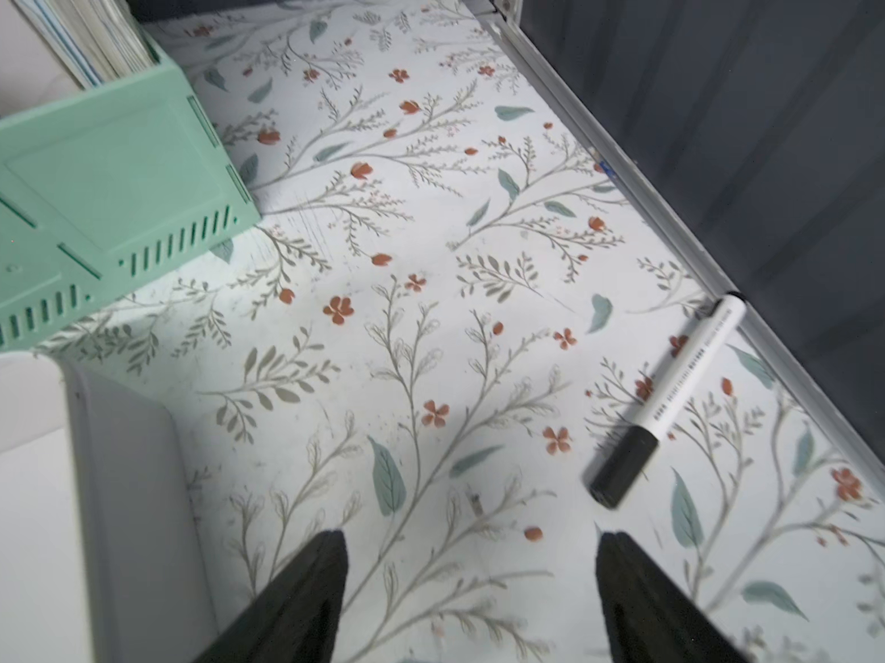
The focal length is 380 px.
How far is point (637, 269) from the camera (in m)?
0.252
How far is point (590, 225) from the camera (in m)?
0.267
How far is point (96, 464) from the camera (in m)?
0.129
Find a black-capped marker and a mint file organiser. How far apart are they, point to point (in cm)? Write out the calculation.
Black-capped marker: pixel (667, 406), depth ≈ 19.3 cm
Mint file organiser: pixel (83, 194), depth ≈ 17.3 cm
Gap across the image ≈ 29.1 cm
Depth gap = 19.3 − 17.3 = 2.0 cm
Straight-line distance = √(gap across the image² + depth gap²) = √(29.1² + 2.0²) = 29.2 cm
